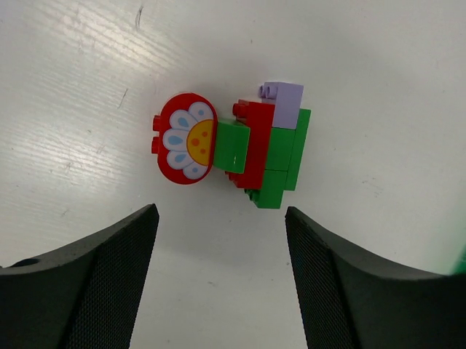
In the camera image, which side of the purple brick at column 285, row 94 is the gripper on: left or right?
left
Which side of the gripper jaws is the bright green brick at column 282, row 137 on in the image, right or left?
right
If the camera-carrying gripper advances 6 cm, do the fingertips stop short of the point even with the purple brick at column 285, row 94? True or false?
true
